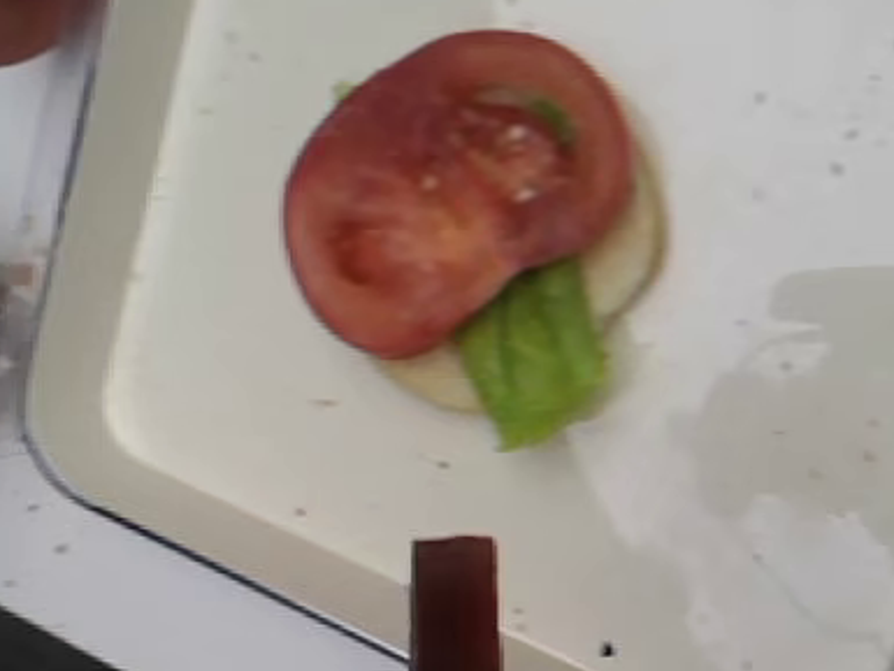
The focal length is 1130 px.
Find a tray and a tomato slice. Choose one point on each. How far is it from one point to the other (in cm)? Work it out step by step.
Tray: pixel (751, 558), depth ≈ 28.8 cm
Tomato slice: pixel (472, 166), depth ≈ 27.0 cm
Gap across the image ≈ 11.8 cm
Depth gap = 28.8 - 27.0 = 1.8 cm
Straight-line distance = √(gap across the image² + depth gap²) = √(11.8² + 1.8²) = 11.9 cm
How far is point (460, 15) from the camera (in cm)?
29.4
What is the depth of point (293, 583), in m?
0.312
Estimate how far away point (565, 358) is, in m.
0.272
